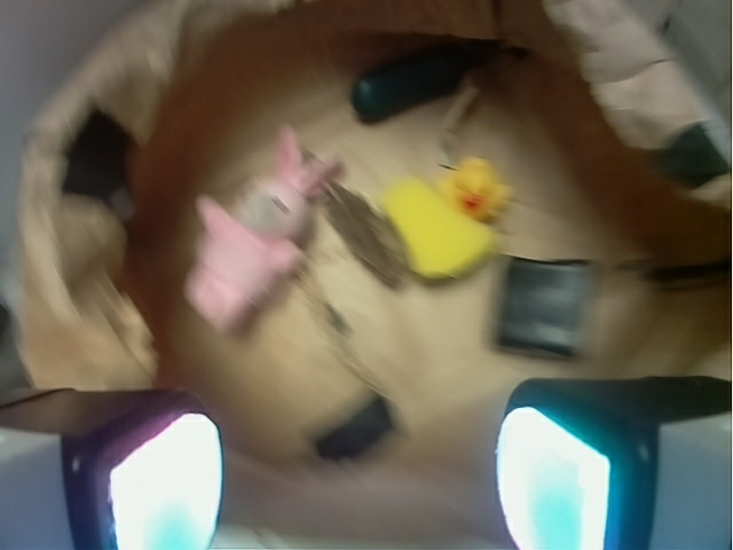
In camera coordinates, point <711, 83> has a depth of 21.3 centimeters.
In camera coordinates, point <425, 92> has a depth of 21.6 centimeters.
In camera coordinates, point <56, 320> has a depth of 12.0 centimeters.
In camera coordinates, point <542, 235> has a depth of 20.4 centimeters.
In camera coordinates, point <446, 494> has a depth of 18.6 centimeters.
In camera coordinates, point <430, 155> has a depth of 21.7 centimeters.
